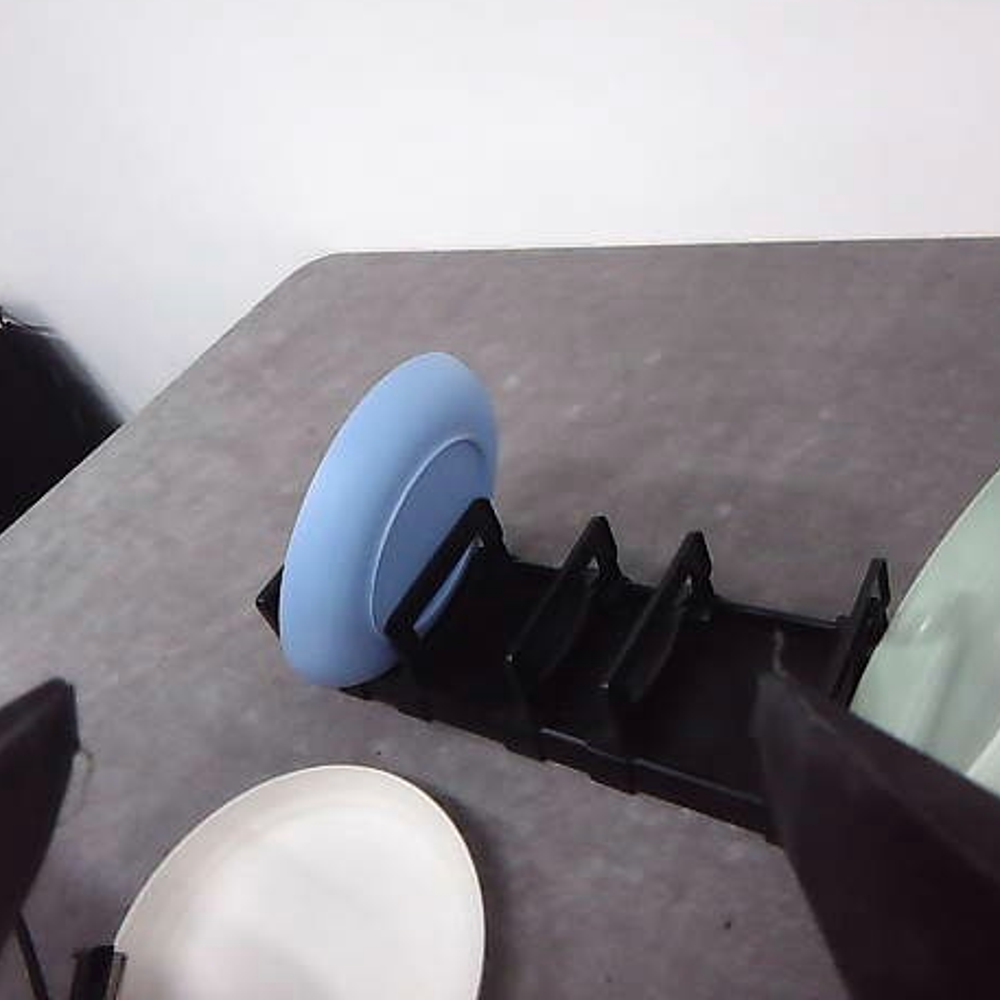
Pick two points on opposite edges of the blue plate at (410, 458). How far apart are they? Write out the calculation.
Real size ≈ 18.5 cm
Edges: (294, 669), (469, 370)
Apparent size = √((469 − 294)² + (669 − 370)²) = 346 px
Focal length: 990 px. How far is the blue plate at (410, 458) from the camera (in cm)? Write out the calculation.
Distance from the camera = focal length × real size / apparent size = 990 × 18.5 / 346 = 52.9 cm
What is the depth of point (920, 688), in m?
0.44
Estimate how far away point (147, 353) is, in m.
1.55
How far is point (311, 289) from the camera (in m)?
1.11
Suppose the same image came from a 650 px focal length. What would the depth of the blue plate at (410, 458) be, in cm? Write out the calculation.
Distance from the camera = focal length × real size / apparent size = 650 × 18.5 / 346 = 34.8 cm
